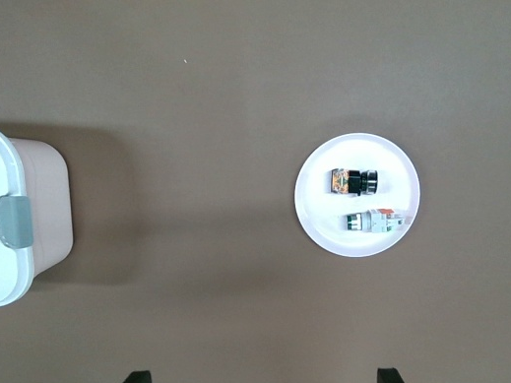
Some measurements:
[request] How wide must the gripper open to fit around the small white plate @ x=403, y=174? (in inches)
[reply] Roughly 7 inches.
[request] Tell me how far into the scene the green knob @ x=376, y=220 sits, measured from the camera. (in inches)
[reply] Roughly 22 inches.
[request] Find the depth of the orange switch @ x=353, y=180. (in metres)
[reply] Roughly 0.55 metres.
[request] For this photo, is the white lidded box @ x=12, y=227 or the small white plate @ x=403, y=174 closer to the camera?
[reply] The white lidded box.
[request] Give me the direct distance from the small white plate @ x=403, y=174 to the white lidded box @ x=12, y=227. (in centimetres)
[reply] Roughly 52 centimetres.
